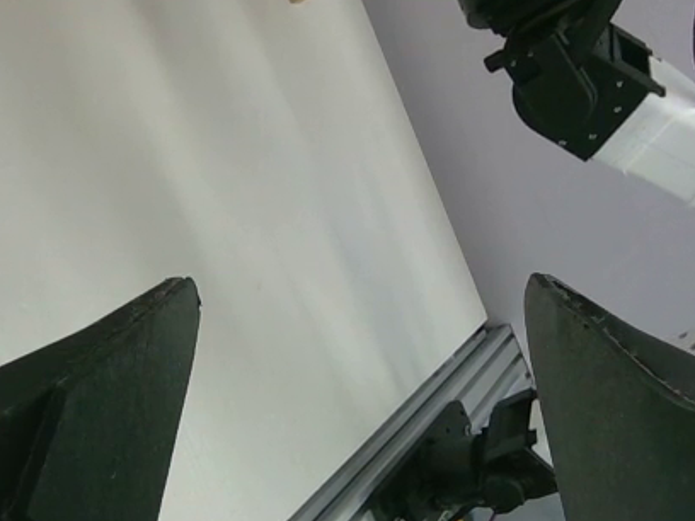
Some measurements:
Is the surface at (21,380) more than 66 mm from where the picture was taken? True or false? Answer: true
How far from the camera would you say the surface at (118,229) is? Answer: 470 mm
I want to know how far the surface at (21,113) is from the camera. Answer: 432 mm
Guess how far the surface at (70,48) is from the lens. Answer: 475 mm
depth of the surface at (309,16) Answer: 745 mm
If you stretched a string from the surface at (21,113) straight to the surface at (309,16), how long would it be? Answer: 401 mm
